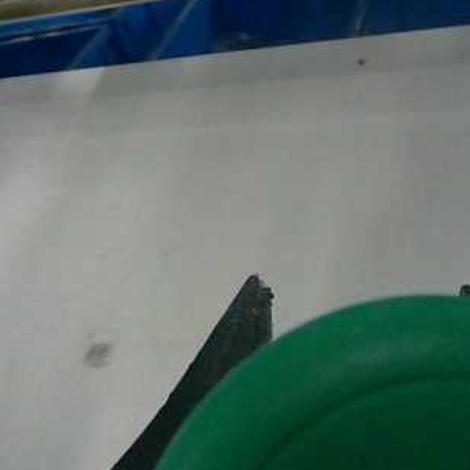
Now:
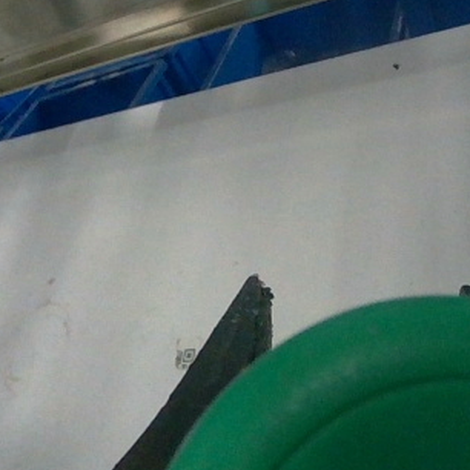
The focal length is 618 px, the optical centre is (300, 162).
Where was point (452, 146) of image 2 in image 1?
[411, 153]
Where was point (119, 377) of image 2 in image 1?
[18, 367]
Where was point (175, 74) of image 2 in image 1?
[120, 41]
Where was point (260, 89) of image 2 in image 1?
[211, 68]
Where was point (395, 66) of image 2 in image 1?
[359, 62]
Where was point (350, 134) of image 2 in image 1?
[304, 127]
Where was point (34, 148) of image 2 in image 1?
out of view
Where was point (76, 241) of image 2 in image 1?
out of view
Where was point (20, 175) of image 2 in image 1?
out of view
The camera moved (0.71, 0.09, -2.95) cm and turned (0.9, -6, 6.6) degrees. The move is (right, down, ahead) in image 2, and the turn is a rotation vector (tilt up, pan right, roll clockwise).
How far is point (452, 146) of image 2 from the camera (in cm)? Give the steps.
Same point in image 1: (411, 153)
Lens distortion: small
Corrected for the turn = (411, 153) rotated by (-0.9, 6, -6.6) degrees = (478, 146)
Disparity in x = 478 - 452 = 26 px
Pixels from centre = 478 - 300 = 178 px
Depth = (focal length * move right - pixels from centre * move ahead) / disparity = (618 * 0.71 - 178 * (-2.95)) / 26 = (438.78 - (-525.1)) / 26 = 963.88 / 26 = 37.1 cm
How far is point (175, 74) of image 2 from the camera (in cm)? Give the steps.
Same point in image 1: (120, 41)
Lens distortion: small
Corrected for the turn = (120, 41) rotated by (-0.9, 6, -6.6) degrees = (177, 71)
Disparity in y = 71 - 74 = -3 px, too small to triangulate
Estimated depth ≈ 116.8 cm
